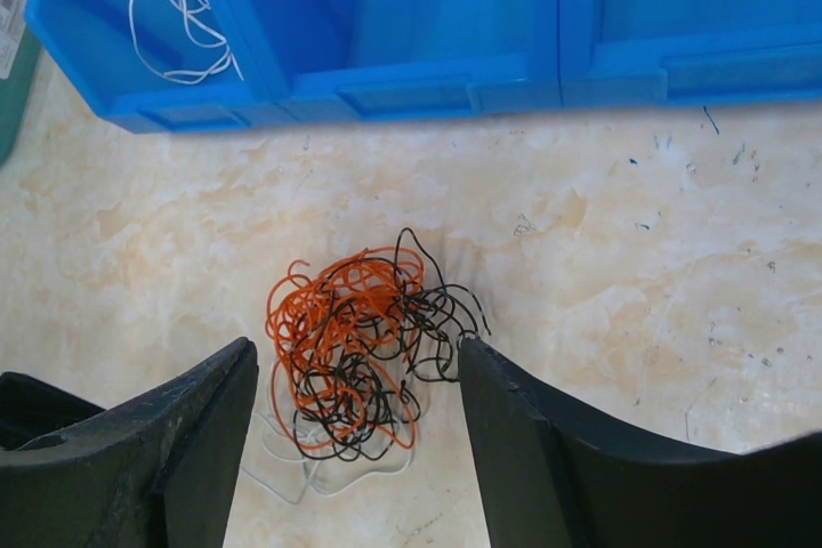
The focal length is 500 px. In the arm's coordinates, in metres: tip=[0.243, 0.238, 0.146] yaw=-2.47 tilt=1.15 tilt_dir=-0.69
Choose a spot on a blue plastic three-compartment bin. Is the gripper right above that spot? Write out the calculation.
Blue plastic three-compartment bin: pixel (394, 39)
Going straight down, the gripper lands at: (468, 366)
Offset right in the picture ≈ -0.033 m
Offset up in the picture ≈ 0.204 m
Picture right, in the arm's axes = (cos(yaw), sin(yaw)) = (cos(-2.47), sin(-2.47)) = (-0.783, -0.622)
Picture up, in the arm's axes = (-sin(yaw), cos(yaw)) = (0.622, -0.783)
Move = offset right × picture right + offset up × picture up = -0.033 × (-0.783, -0.622) + 0.204 × (0.622, -0.783) = (0.153, -0.139) m
Goal = tip + move = (0.243, 0.238) + (0.153, -0.139) = (0.396, 0.099) m
Distance to move = √(0.153² + (-0.139)²) = 0.207 m
Lined up (within 0.02 m)? 0.207 ≥ 0.02, so no
